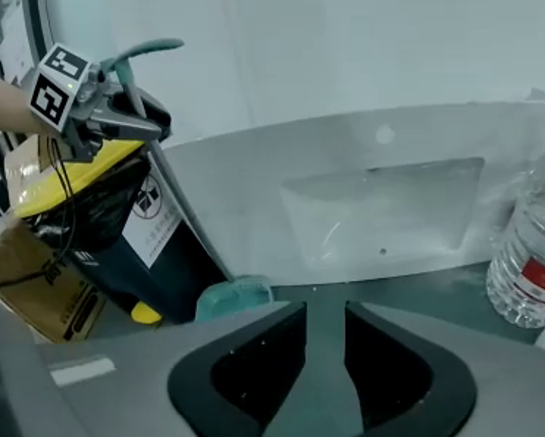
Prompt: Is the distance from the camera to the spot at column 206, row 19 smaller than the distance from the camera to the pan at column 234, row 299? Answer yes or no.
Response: Yes

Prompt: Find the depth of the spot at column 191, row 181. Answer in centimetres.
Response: Approx. 51.0 cm

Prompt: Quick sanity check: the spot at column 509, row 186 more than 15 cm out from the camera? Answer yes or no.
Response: Yes

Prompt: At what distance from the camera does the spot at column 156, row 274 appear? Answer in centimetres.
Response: Approx. 61.0 cm

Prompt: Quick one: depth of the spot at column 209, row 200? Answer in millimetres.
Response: Approx. 536 mm

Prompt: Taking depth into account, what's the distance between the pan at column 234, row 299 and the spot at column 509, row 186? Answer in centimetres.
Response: Approx. 84.4 cm

